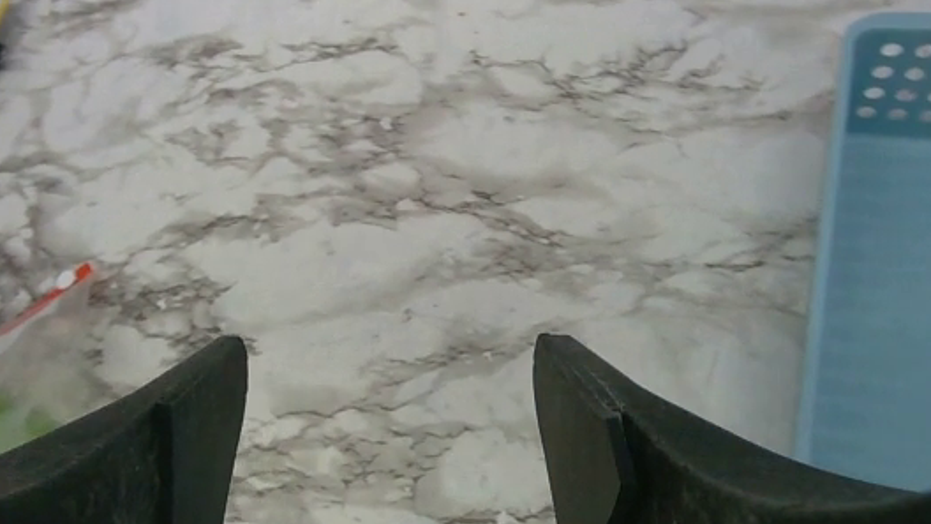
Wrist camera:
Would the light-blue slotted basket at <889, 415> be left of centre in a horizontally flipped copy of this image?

yes

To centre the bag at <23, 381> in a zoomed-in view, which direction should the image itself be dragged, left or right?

right

